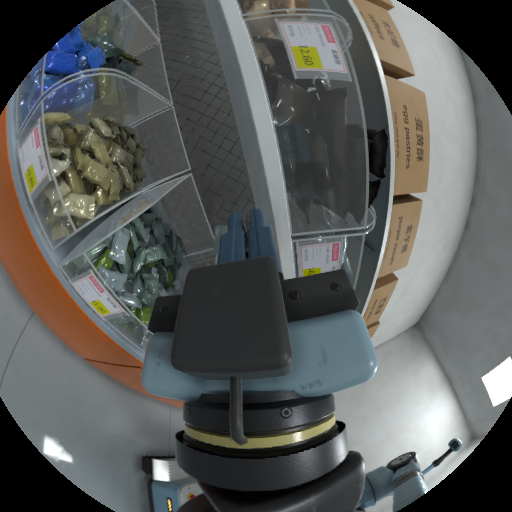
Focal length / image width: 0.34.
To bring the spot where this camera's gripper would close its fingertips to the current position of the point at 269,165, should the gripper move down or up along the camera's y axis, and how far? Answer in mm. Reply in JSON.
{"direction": "up", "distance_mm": 60}

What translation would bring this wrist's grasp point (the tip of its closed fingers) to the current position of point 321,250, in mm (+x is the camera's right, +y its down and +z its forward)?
(93, 21, 64)

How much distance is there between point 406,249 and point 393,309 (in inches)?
65.70

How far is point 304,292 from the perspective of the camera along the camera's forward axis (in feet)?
0.226

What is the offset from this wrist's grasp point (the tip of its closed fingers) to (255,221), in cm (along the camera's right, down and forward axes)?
(0.7, 0.3, -2.6)

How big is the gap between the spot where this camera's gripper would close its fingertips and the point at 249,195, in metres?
0.635

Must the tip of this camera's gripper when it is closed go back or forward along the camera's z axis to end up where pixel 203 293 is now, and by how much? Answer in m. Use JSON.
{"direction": "back", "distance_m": 0.106}

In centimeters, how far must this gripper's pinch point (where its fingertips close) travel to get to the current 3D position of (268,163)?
6.5

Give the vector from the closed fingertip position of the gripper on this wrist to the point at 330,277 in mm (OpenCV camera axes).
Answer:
(39, 38, -84)

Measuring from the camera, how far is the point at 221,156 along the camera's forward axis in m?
0.634

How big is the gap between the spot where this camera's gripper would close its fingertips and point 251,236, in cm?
4.0

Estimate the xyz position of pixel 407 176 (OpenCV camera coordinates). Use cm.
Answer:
(42.9, -22.5, 33.1)

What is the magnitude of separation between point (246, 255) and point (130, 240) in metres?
0.244

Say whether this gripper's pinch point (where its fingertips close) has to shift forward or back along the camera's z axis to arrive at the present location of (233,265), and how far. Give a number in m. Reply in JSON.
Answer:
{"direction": "back", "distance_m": 0.100}

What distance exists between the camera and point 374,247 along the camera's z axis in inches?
18.52

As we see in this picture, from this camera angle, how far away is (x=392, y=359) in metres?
1.921

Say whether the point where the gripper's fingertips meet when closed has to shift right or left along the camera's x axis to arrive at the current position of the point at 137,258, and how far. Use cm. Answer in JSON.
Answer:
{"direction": "left", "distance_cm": 20.4}

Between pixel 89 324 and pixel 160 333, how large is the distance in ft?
0.986

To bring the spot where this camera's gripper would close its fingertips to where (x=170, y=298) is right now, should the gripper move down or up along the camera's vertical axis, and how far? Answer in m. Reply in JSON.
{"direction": "down", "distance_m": 0.050}

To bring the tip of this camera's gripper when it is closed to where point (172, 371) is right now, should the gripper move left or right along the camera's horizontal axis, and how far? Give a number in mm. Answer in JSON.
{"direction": "left", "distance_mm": 24}
